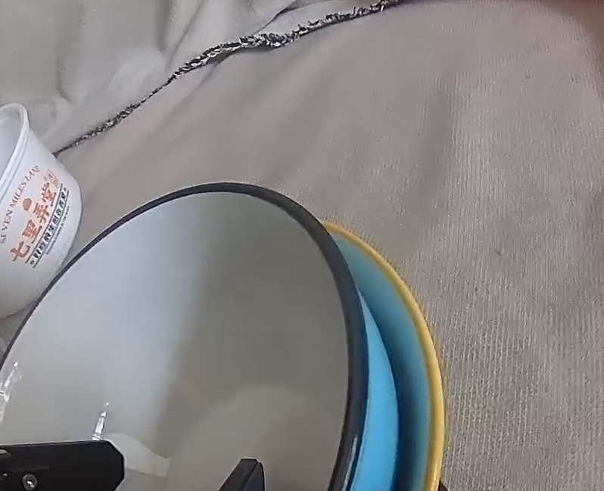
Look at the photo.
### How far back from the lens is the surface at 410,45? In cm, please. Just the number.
31.5

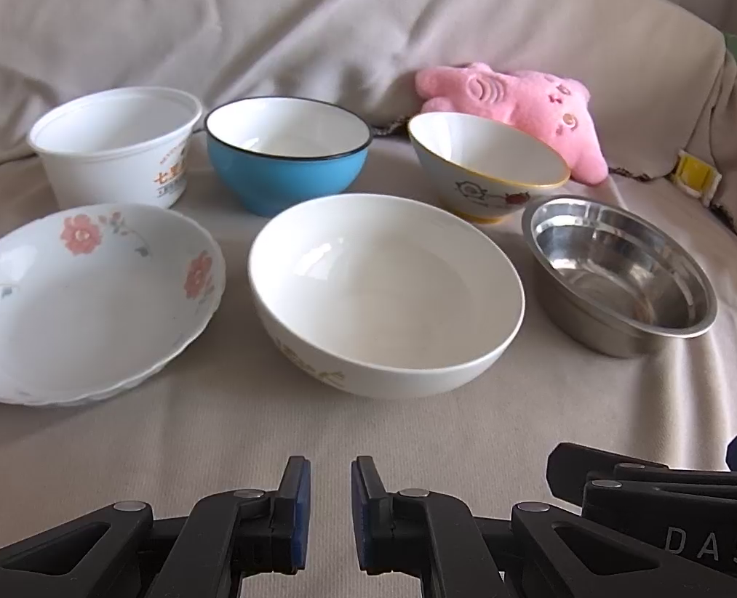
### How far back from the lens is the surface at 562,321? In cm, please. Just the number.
37.8

